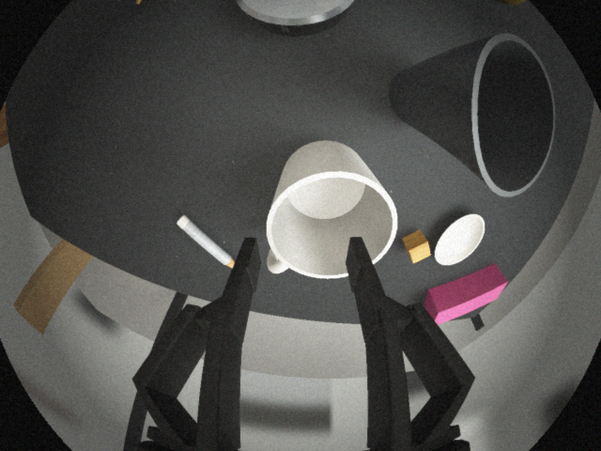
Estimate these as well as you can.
Seen from the camera, of the block at (x=416, y=246) and the point at (x=121, y=225) the further one is the point at (x=121, y=225).
The point at (x=479, y=279) has a depth from the camera of 0.24 m.
Relative to the camera, the mug at (x=327, y=211) sits at a depth of 0.20 m.
Checking the marker at (x=205, y=241) against the cup at (x=454, y=104), the farther from the camera turns out to be the marker.
